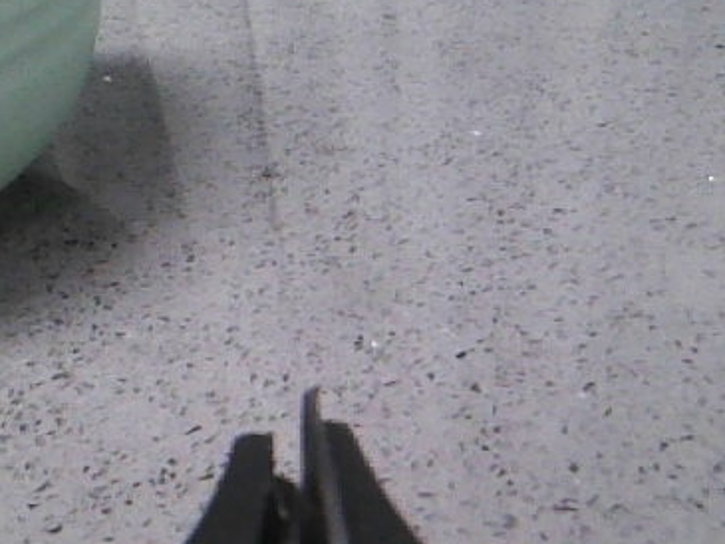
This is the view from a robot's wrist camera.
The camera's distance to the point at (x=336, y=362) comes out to 227 millimeters.
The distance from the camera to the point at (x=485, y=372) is 222 millimeters.
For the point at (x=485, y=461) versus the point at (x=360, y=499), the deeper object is the point at (x=485, y=461).
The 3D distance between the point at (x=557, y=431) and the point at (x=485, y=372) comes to 22 millimeters.
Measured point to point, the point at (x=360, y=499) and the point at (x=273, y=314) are 150 millimeters apart.
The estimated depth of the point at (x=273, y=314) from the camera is 243 millimeters.
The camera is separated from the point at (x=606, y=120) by 318 millimeters.
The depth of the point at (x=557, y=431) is 206 millimeters.
